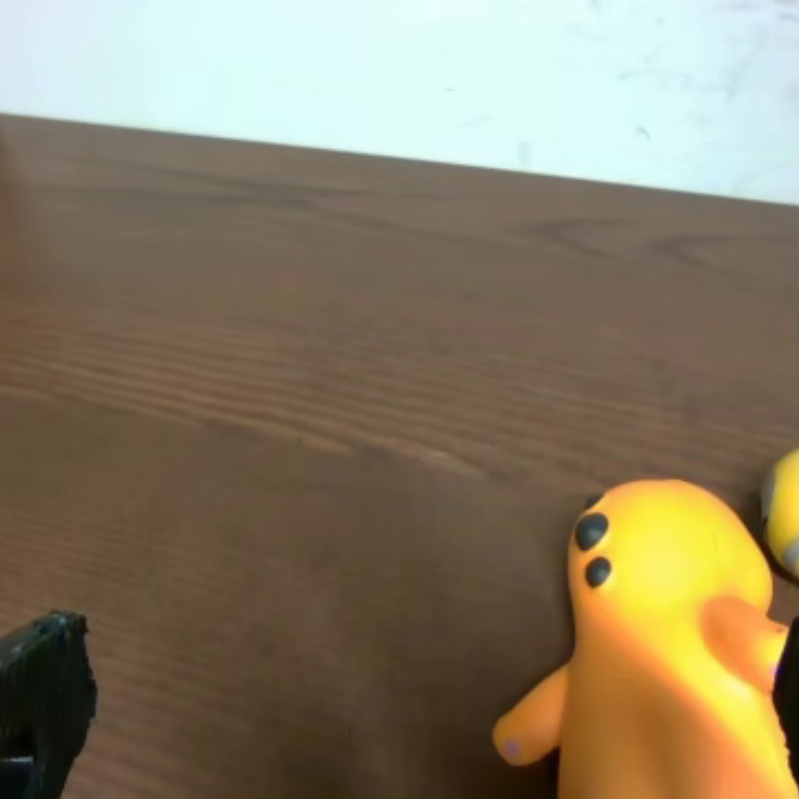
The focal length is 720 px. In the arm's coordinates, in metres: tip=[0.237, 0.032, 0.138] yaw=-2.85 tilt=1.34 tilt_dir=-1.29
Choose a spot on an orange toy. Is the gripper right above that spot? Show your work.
Orange toy: pixel (653, 709)
Spot straight below the gripper: below the picture
Offset right in the picture ≈ 0.065 m
Offset up in the picture ≈ 0.042 m
Picture right, in the arm's axes = (cos(yaw), sin(yaw)) = (cos(-2.85), sin(-2.85)) = (-0.958, -0.287)
Picture up, in the arm's axes = (-sin(yaw), cos(yaw)) = (0.287, -0.958)
Move = offset right · picture right + offset up · picture up = 0.065 · (-0.958, -0.287) + 0.042 · (0.287, -0.958) = (-0.050, -0.059) m
Goal = tip + move = (0.237, 0.032) + (-0.050, -0.059) = (0.187, -0.027) m
Distance to move = √((-0.050)² + (-0.059)²) = 0.077 m
Lined up (within 0.02 m)? 0.077 ≥ 0.02, so no
